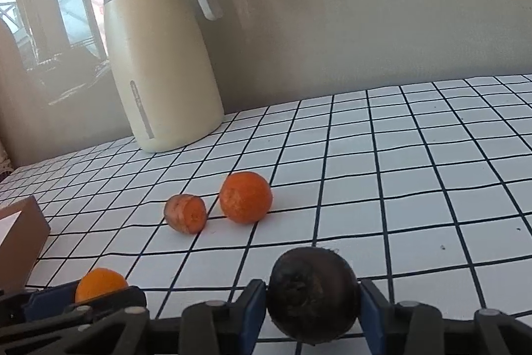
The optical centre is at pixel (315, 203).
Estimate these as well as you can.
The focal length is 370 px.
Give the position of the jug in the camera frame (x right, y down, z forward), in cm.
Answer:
(-18.4, -16.5, 40.0)
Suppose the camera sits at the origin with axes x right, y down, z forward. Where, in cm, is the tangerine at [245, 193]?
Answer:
(-4.7, -0.5, 25.9)
